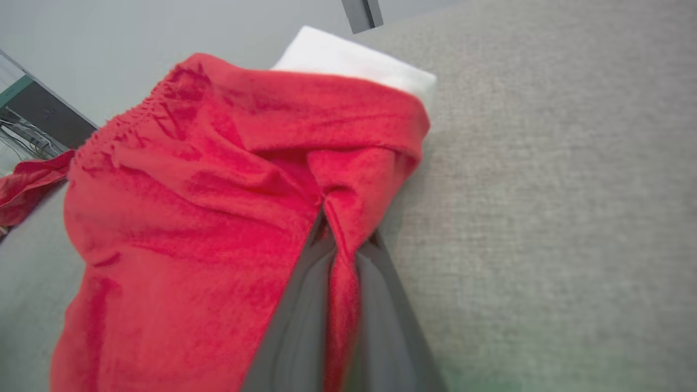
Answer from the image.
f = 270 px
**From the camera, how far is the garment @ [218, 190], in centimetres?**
10.5

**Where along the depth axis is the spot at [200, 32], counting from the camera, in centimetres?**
57.6

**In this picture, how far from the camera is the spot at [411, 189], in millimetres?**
112

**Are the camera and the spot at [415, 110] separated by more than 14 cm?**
No.

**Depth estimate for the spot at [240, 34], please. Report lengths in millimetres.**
564

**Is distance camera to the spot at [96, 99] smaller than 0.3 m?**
No.

